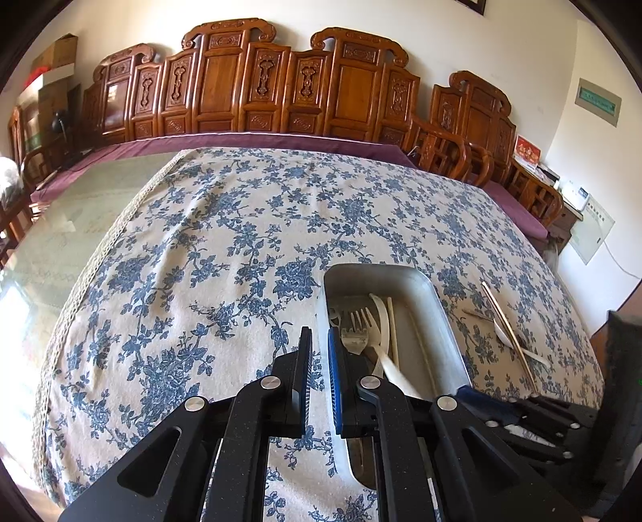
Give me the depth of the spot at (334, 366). ~92 mm
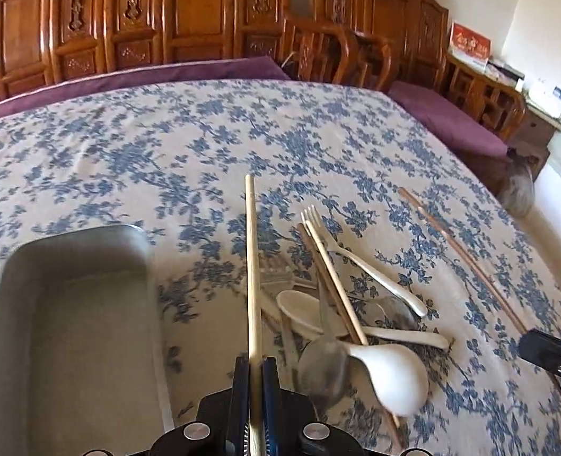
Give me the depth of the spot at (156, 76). ~961 mm
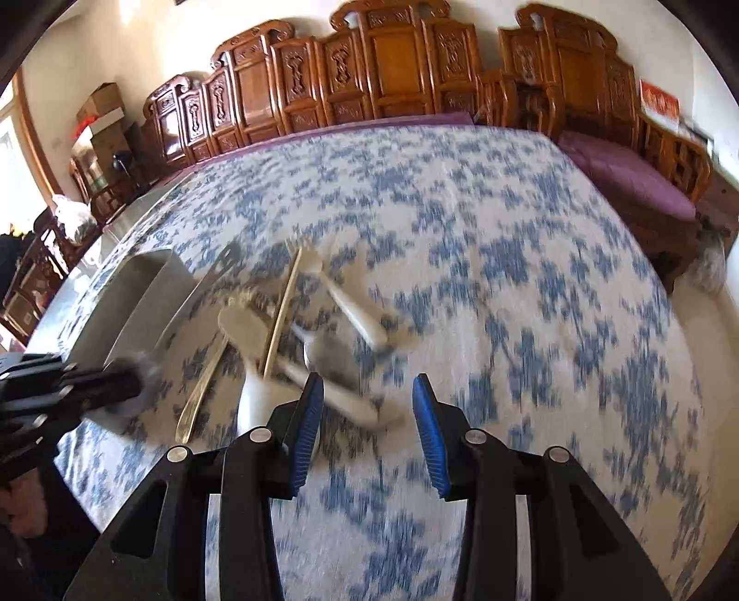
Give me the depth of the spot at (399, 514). ~129 mm
